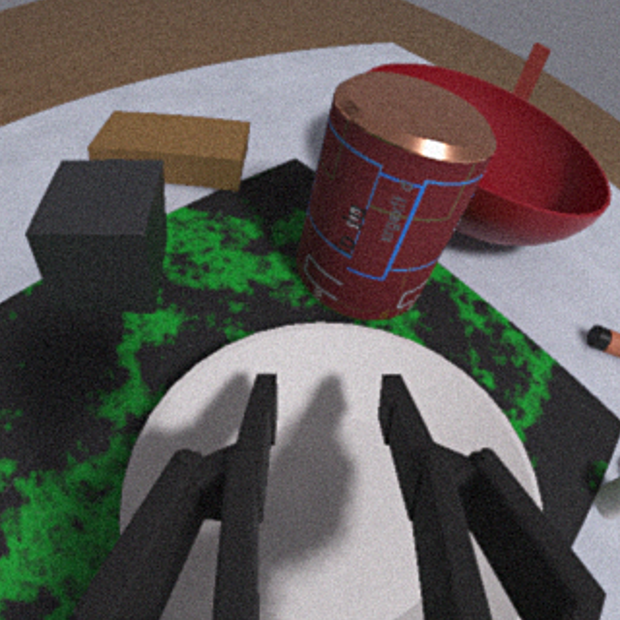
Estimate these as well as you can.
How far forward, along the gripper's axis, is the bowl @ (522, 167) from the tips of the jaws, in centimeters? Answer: 22.6 cm
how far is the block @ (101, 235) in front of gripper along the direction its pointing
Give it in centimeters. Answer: 3.0 cm
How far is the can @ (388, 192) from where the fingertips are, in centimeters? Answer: 8.2 cm
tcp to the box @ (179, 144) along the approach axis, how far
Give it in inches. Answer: 5.7 in
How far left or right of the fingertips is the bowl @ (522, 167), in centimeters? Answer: 18.1 cm to the right
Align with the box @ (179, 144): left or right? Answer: left
